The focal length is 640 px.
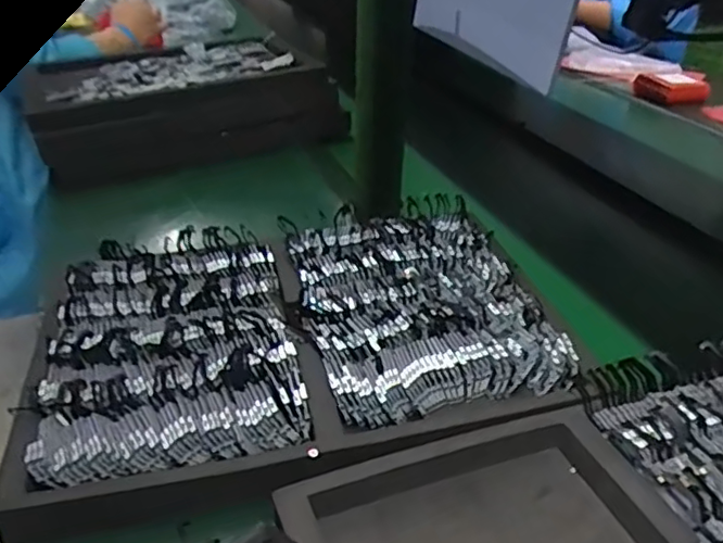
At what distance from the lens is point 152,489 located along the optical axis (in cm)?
41.7

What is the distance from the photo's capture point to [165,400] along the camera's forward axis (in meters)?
0.480

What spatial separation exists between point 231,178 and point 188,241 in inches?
9.92

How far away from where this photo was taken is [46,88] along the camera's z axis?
0.868 metres

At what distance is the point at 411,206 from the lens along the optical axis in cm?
69.4

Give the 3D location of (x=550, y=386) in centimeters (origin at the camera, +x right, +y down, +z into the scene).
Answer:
(14.5, 8.8, 49.4)

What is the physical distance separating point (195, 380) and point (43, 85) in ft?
1.966

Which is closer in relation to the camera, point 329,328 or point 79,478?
point 79,478

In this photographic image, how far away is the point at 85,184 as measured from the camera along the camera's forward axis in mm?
851

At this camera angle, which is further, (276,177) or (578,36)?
(578,36)

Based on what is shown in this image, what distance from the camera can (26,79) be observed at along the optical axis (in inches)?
35.28

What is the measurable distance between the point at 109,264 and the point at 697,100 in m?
1.083

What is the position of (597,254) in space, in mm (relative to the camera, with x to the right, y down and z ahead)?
(395, -28, 1077)

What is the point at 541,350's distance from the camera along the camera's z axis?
509 mm

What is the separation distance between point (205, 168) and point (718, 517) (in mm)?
741

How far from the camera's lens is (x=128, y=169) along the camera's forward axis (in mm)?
872

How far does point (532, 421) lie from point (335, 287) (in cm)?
21.7

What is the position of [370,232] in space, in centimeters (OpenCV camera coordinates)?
(0.9, -3.9, 65.7)

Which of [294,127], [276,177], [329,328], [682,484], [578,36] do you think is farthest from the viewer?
[578,36]

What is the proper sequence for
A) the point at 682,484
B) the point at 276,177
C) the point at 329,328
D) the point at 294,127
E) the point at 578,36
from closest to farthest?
the point at 682,484
the point at 329,328
the point at 276,177
the point at 294,127
the point at 578,36

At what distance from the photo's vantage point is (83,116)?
0.822 metres

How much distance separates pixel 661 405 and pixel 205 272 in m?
0.402

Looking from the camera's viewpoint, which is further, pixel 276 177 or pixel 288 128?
pixel 288 128
